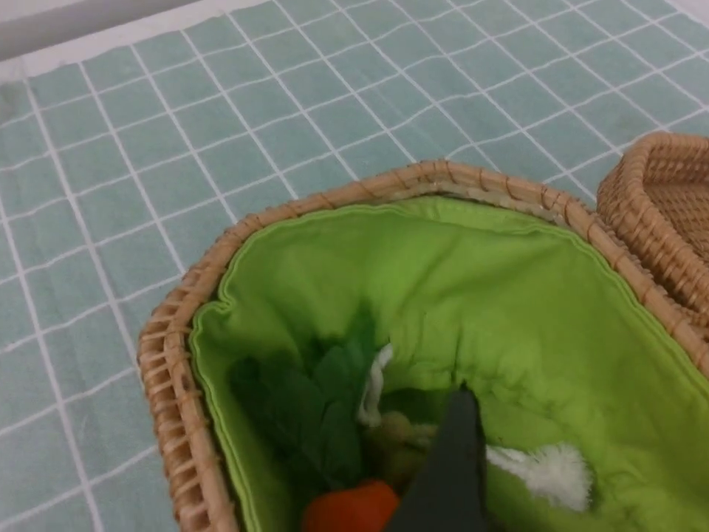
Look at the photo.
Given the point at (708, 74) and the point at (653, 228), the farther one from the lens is the point at (708, 74).
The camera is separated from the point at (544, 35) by 53.2 centimetres.
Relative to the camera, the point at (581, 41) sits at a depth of 52.4 centimetres.
